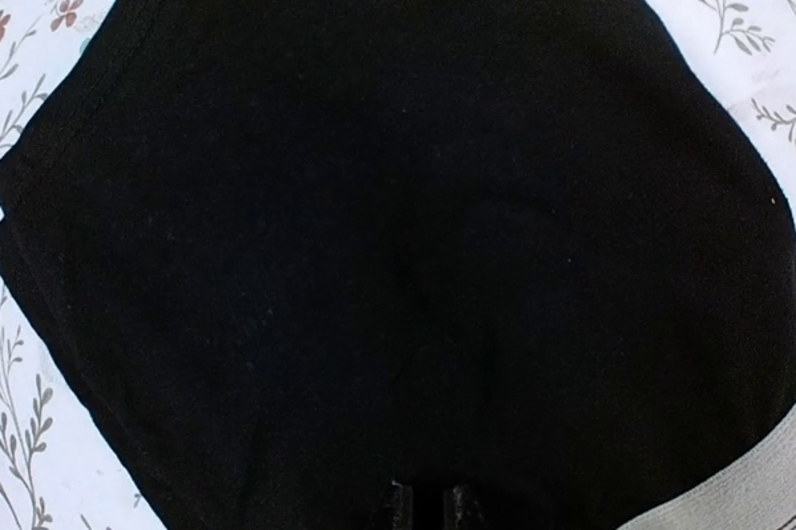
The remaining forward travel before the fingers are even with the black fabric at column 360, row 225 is 3 cm.
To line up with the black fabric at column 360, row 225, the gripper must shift left.
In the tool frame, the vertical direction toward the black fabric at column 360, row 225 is up.
